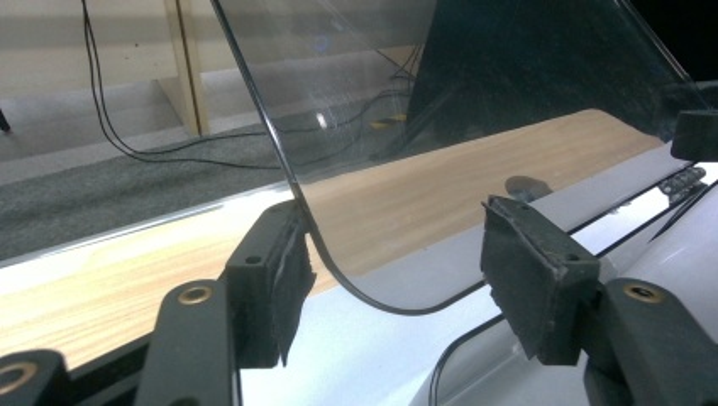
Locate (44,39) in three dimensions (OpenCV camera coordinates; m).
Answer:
(-0.768, -0.400, 0.894)

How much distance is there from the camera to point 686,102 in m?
0.207

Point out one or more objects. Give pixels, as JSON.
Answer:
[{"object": "clear lid", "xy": [473, 127]}]

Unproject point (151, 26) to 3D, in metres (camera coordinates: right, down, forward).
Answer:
(-0.574, -0.491, 1.011)

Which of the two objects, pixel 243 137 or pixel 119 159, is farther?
pixel 243 137

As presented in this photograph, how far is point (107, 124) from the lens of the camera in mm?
1288

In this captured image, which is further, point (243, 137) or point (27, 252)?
point (243, 137)

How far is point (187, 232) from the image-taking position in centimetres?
24.3

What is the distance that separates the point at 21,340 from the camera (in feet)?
0.590

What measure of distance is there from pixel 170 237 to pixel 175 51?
42.06 inches

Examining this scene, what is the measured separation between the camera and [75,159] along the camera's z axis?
1.168 m

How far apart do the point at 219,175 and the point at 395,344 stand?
1.154 metres

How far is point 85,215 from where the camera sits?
102.3cm

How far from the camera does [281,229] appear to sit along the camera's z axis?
91mm

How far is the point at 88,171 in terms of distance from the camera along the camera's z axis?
44.95 inches

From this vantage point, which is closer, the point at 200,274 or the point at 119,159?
the point at 200,274

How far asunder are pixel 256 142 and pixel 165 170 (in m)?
0.333

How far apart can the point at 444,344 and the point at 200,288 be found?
150 millimetres
